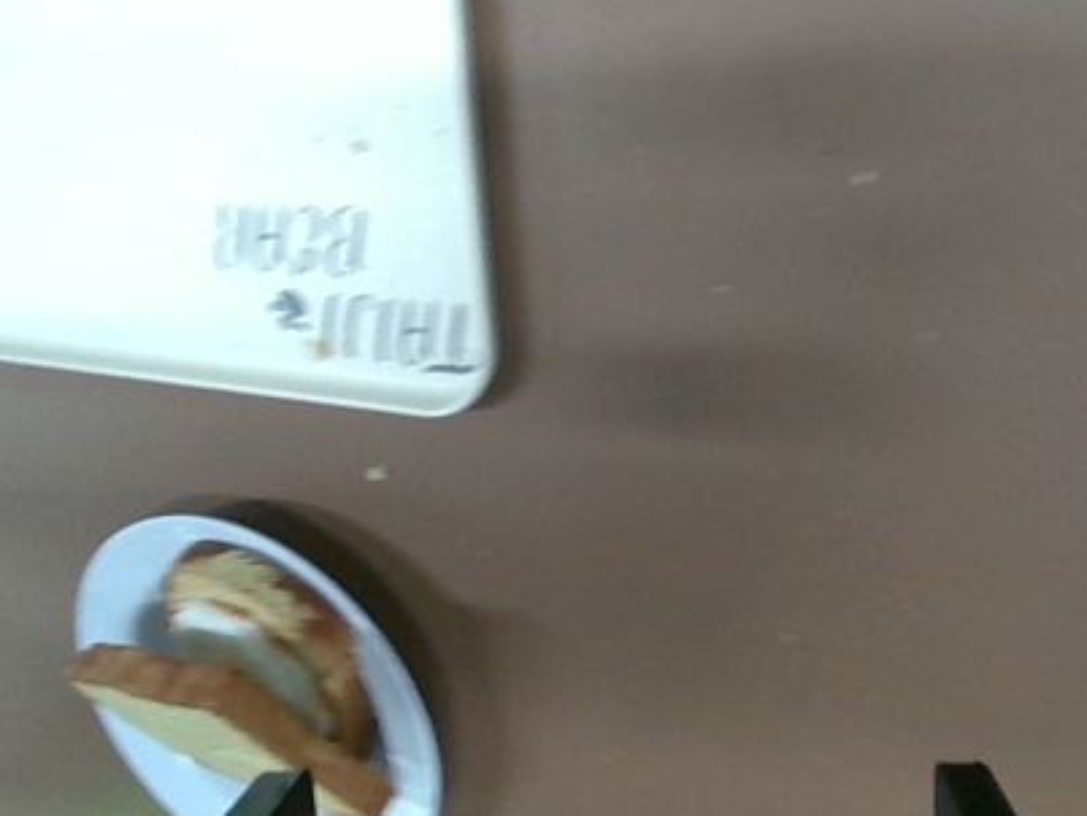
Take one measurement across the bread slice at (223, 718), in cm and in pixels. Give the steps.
True span ~ 15.2 cm
Opposite edges: (90, 646), (384, 806)
Span in the image = sqrt((384 - 90)**2 + (806 - 646)**2) = 335 px
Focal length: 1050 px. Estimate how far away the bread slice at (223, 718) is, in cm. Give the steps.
Depth = focal length * true span / span in the image = 1050 * 15.2 / 335 = 47.6 cm
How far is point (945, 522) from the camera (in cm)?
39.0
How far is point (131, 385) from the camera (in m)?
0.52
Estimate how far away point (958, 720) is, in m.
0.42
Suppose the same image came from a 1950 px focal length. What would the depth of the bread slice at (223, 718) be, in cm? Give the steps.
Depth = focal length * true span / span in the image = 1950 * 15.2 / 335 = 88.5 cm
